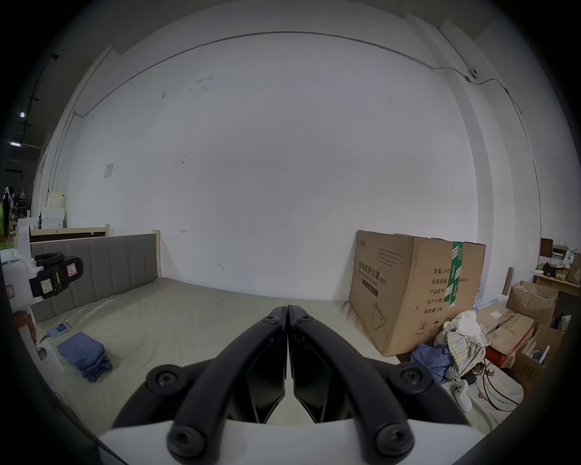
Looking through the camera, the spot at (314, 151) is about 1095 millimeters away.
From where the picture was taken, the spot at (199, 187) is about 1138 millimeters away.
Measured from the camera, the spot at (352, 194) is 1100 millimeters away.
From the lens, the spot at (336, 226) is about 1116 millimeters away.
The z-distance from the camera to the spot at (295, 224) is 1126 millimeters.
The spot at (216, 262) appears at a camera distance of 1156 millimeters.
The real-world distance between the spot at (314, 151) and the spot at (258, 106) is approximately 593 millimeters.
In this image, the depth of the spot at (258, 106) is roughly 1092 millimeters.
